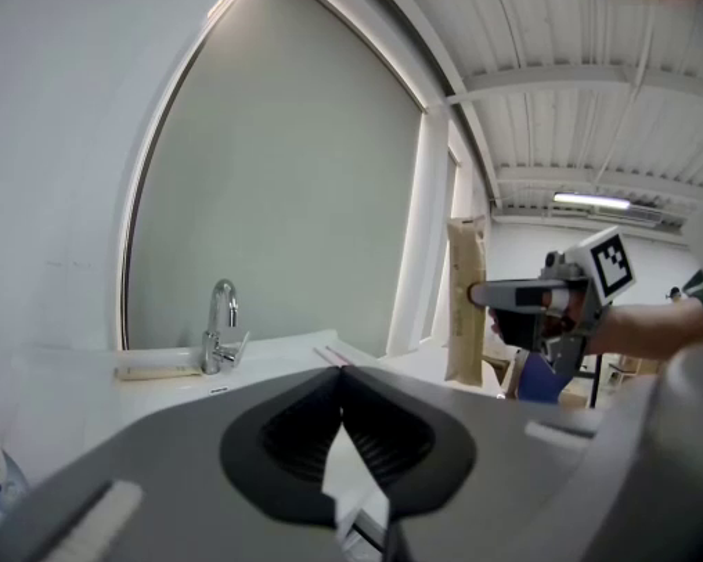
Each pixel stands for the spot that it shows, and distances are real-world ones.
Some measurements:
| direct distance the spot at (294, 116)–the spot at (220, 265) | 654 mm |
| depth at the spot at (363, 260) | 1185 mm |
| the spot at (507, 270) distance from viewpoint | 3775 mm |
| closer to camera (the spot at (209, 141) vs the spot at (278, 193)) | The spot at (209, 141) |
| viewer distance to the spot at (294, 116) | 684 mm |
